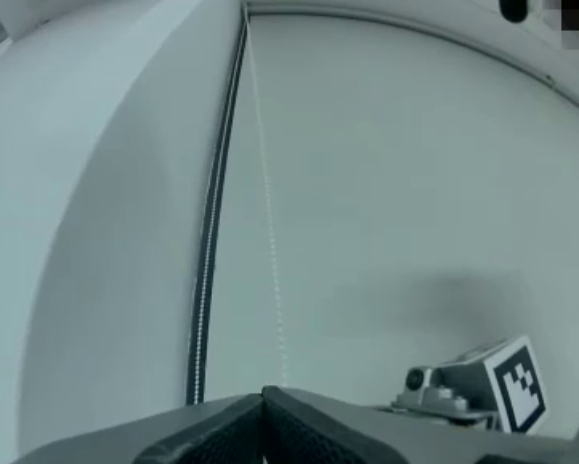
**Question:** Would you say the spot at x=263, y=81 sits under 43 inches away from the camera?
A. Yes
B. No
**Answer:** A

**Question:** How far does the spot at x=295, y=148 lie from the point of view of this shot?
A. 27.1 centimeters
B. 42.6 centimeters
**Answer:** B

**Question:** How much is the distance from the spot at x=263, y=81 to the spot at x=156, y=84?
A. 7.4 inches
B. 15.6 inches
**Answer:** B

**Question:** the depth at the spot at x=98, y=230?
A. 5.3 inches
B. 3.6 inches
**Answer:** A

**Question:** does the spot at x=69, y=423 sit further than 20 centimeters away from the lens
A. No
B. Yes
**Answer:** A

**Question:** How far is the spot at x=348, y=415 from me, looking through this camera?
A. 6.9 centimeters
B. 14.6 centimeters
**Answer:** A

